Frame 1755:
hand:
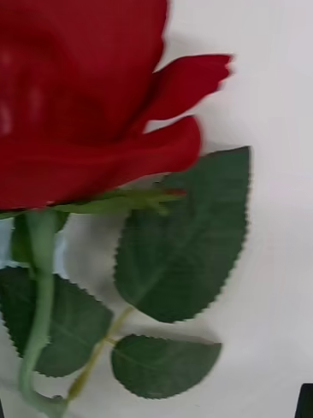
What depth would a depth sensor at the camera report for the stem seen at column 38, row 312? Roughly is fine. Looking through the camera, the stem seen at column 38, row 312 is about 10 centimetres away.
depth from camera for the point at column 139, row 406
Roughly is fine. Relative to the camera, the point at column 139, row 406 sits at a depth of 16 centimetres.
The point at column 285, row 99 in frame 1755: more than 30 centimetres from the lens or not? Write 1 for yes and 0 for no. 0
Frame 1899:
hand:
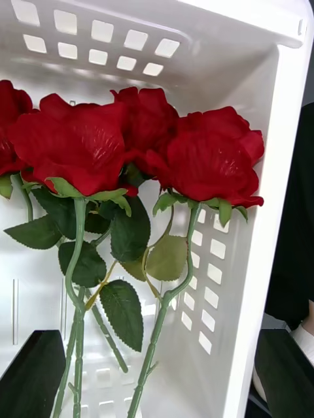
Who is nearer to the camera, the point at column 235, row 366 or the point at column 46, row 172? In the comparison between the point at column 235, row 366 and the point at column 46, row 172, the closer to the camera is the point at column 46, row 172.
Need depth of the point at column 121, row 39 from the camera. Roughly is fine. The distance between the lens and the point at column 121, row 39 is 19 centimetres.
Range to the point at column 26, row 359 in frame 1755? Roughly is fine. The point at column 26, row 359 in frame 1755 sits 10 centimetres from the camera.
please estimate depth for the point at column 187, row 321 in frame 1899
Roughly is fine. The depth at the point at column 187, row 321 in frame 1899 is 29 centimetres.
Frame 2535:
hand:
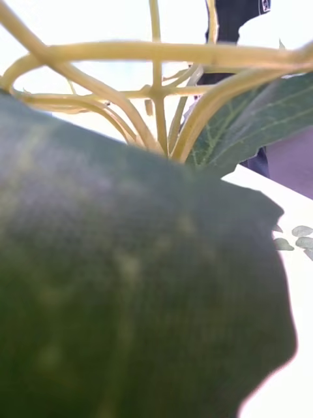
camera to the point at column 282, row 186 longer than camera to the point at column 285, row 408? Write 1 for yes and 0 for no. 1
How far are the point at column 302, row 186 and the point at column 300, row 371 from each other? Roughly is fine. The distance separating the point at column 302, row 186 and the point at column 300, row 371 is roughly 148 centimetres.
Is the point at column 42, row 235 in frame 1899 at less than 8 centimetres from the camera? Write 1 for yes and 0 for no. 0
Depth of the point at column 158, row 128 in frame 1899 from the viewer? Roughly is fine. The camera sees the point at column 158, row 128 in frame 1899 at a depth of 17 centimetres.
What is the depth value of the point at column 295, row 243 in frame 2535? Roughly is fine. As far as I can tell, the point at column 295, row 243 in frame 2535 is 47 centimetres from the camera.
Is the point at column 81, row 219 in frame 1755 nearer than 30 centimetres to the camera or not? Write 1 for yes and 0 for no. 1
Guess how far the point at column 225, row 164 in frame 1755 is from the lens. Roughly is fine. The range from the camera to the point at column 225, row 164 in frame 1755 is 12 centimetres.
